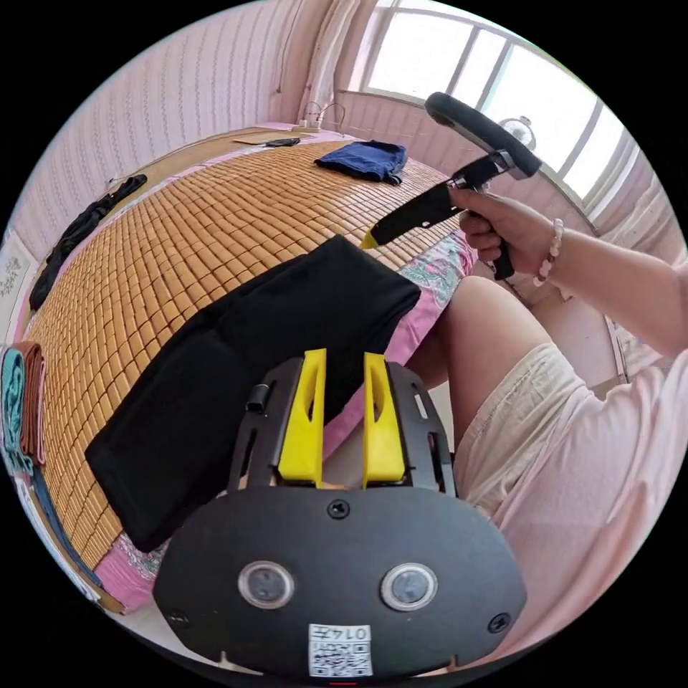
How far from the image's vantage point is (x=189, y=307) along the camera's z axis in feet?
0.820

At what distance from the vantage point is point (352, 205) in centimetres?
42.6

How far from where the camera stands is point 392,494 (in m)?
0.049

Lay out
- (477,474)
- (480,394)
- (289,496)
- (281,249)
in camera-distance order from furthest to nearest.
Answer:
1. (281,249)
2. (480,394)
3. (477,474)
4. (289,496)

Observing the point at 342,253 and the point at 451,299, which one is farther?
the point at 451,299

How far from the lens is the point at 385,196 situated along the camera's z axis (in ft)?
1.581

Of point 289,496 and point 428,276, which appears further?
point 428,276

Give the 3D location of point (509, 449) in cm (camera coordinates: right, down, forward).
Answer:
(19.1, 11.5, 17.2)

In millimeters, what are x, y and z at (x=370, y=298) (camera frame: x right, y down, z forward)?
(35, -75, 281)

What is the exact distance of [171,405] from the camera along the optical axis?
0.188 metres

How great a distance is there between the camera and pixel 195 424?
0.189 meters

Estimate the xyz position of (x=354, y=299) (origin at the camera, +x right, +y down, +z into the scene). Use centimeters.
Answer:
(1.1, -7.1, 27.7)

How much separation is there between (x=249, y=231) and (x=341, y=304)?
0.270m

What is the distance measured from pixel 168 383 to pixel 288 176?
0.640m

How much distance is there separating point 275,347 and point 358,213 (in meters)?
0.381

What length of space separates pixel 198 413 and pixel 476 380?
1.271 ft

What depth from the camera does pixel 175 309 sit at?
24.3 centimetres

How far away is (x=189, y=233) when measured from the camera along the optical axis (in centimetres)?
32.3

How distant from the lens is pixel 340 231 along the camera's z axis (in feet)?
1.213

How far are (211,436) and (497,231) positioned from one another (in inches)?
15.43

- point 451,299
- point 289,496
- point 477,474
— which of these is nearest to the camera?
point 289,496

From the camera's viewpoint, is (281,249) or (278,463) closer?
(278,463)

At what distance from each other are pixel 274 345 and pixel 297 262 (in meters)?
0.139
